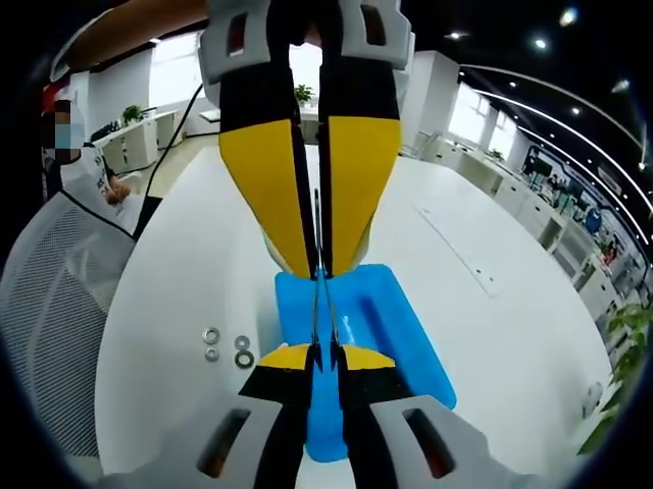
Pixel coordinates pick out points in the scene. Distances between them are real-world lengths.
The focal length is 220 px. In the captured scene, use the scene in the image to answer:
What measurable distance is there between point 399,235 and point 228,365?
336 millimetres

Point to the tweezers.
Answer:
(315, 317)

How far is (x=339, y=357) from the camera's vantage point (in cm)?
9.3

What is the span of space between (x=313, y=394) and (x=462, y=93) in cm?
560.9

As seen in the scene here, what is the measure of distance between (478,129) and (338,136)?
593.7 cm

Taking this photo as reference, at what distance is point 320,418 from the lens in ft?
0.472

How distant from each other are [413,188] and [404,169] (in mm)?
192

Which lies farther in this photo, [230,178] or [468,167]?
[468,167]

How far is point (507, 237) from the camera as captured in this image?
488 mm

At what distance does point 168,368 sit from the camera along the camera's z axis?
0.143m

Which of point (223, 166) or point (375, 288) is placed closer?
point (375, 288)

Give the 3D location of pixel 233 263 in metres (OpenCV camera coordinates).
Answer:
(-0.126, 0.018, 0.265)

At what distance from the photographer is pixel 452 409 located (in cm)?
11.4

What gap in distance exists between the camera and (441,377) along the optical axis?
0.138m

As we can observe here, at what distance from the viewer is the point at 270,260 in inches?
11.07

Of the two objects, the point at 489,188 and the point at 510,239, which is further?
the point at 489,188

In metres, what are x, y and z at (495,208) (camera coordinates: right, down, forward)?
(0.678, -0.167, 0.677)

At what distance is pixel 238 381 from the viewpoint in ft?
0.516
